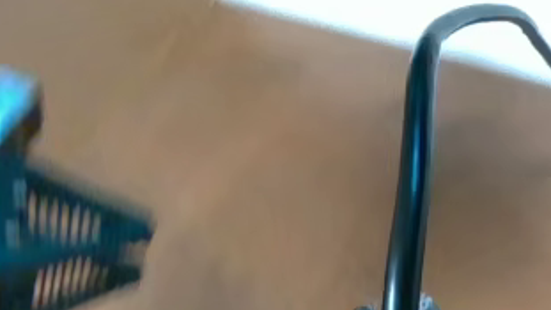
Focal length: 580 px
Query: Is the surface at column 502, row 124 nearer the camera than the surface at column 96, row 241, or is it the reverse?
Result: the surface at column 96, row 241
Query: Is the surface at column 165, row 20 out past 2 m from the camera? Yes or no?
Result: no
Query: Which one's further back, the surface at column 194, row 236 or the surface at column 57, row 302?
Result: the surface at column 194, row 236
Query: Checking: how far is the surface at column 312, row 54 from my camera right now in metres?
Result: 0.817 m
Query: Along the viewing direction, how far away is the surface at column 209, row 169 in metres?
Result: 0.791 m
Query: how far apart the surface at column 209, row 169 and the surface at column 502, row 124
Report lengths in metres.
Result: 0.395 m
